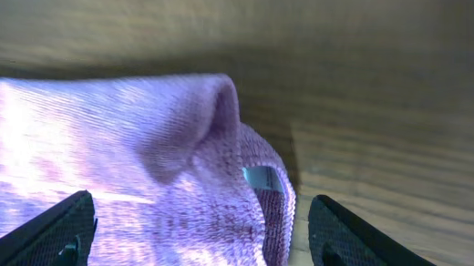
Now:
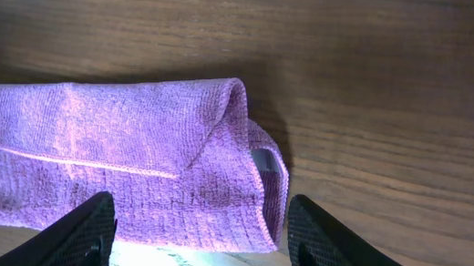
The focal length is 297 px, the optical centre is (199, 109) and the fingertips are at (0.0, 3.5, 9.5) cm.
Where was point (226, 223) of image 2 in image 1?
[215, 264]
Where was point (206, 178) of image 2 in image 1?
[188, 201]
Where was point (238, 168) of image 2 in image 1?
[229, 194]
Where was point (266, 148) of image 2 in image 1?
[267, 165]
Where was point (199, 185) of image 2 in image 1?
[179, 211]
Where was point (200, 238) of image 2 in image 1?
out of view
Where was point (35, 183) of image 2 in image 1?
out of view
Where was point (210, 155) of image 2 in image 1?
[193, 174]
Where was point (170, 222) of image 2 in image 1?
[144, 258]
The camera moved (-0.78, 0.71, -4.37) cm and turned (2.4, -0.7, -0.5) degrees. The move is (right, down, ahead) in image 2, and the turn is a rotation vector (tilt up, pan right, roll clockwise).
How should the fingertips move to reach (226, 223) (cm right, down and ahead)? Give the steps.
In image 1: (215, 264)
Lens distortion: small
Without the rotation = (215, 264) rotated by (-2.4, 0.7, 0.5) degrees = (218, 280)
Disparity in y = 280 - 223 = 57 px
Pixels from centre = 280 - 109 = 171 px
Depth = (focal length * move down - pixels from centre * move ahead) / disparity = (297 * 0.71 - 171 * (-4.37)) / 57 = (210.87 - (-747.27)) / 57 = 958.14 / 57 = 16.8 cm
Right of the camera = (x - centre x) * depth / focal length = (226 - 199) * 16.8 / 297 = 1.5 cm
Down from the camera = (y - centre y) * depth / focal length = (223 - 109) * 16.8 / 297 = 6.4 cm
Offset = (right, down, depth) - fingertips = (1.5, 6.4, 16.8) - (0.0, 3.5, 9.5) = (1.5, 2.9, 7.3) cm
Is that point where the fingertips would close? no
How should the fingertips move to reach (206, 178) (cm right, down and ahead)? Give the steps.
In image 1: (188, 201)
Lens distortion: small
Without the rotation = (188, 201) rotated by (-2.4, 0.7, 0.5) degrees = (191, 215)
Disparity in y = 215 - 178 = 37 px
Pixels from centre = 215 - 109 = 106 px
Depth = (focal length * move down - pixels from centre * move ahead) / disparity = (297 * 0.71 - 106 * (-4.37)) / 37 = (210.87 - (-463.22)) / 37 = 674.09 / 37 = 18.2 cm
Right of the camera = (x - centre x) * depth / focal length = (206 - 199) * 18.2 / 297 = 0.4 cm
Down from the camera = (y - centre y) * depth / focal length = (178 - 109) * 18.2 / 297 = 4.2 cm
Offset = (right, down, depth) - fingertips = (0.4, 4.2, 18.2) - (0.0, 3.5, 9.5) = (0.4, 0.7, 8.7) cm
Is that point where the fingertips would close? no
